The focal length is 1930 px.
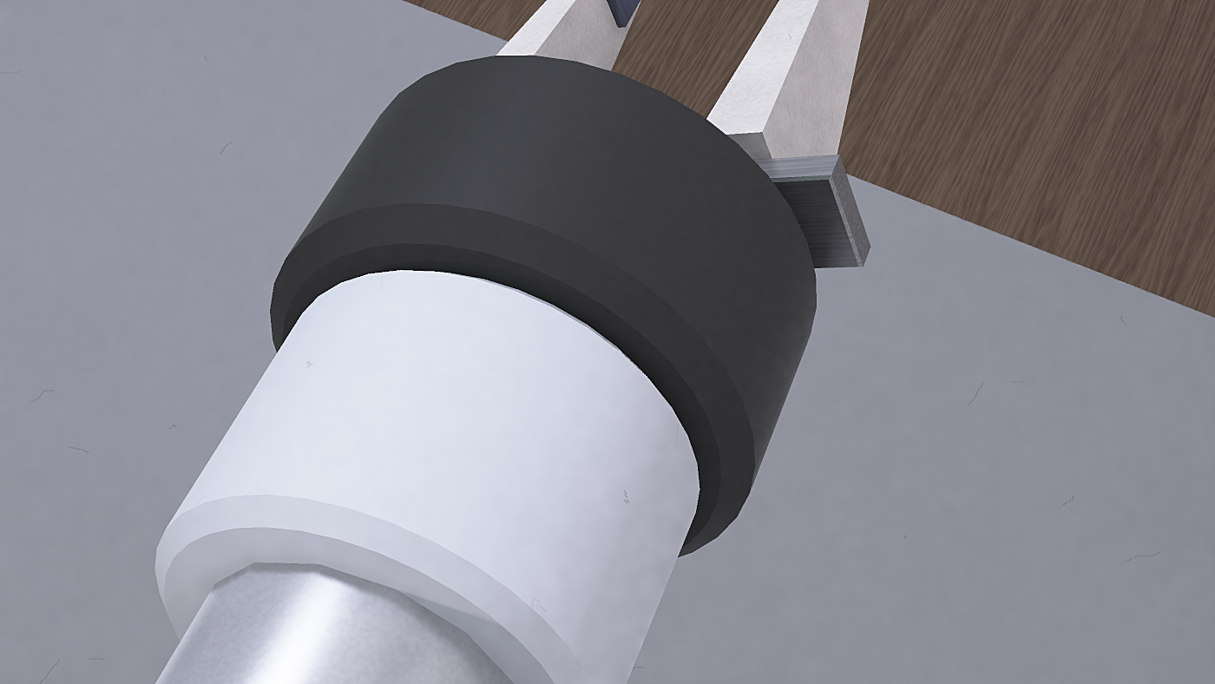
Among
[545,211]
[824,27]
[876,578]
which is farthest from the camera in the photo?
[876,578]

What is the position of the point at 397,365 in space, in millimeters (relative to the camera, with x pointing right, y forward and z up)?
(-29, 264, -3)

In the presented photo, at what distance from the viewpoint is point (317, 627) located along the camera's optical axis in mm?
247

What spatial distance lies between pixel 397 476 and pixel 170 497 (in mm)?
422

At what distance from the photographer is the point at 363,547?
9.70 inches

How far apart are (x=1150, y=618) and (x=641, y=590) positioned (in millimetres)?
401

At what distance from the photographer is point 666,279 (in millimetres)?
277

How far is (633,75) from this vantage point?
5.687 feet

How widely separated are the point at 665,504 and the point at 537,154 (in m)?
0.054

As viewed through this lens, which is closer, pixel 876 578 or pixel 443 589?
pixel 443 589

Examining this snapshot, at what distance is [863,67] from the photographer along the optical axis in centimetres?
173.6

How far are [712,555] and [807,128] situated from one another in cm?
33.1

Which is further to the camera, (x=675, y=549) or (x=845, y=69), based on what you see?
(x=845, y=69)

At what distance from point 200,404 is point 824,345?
0.220 m

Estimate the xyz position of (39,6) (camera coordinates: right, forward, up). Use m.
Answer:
(-0.226, 0.766, 0.133)

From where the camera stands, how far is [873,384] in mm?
675

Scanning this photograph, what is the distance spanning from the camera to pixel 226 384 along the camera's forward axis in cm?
67.6

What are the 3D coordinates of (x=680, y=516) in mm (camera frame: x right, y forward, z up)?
(11, 284, -26)

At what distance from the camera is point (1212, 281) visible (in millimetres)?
1616

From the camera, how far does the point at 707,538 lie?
30.9cm

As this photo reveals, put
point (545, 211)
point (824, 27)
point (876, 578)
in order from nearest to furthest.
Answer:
point (545, 211) → point (824, 27) → point (876, 578)

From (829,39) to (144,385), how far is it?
1.297 feet

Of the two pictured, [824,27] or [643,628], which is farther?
[824,27]
